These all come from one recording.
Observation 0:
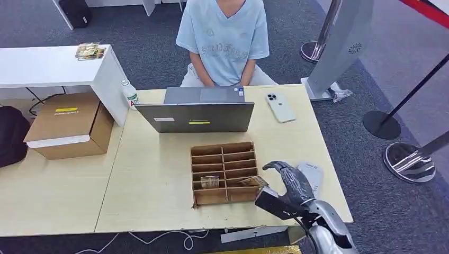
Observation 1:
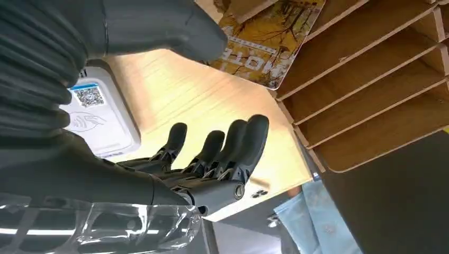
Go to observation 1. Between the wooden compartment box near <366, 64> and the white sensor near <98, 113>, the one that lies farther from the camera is the white sensor.
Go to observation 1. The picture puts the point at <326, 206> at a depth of 78.0 cm.
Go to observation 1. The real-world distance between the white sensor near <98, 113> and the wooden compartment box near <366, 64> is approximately 23.7 cm.
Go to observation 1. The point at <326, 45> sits 16.2 cm from the camera.
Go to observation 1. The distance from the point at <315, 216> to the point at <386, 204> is 61.2 cm.
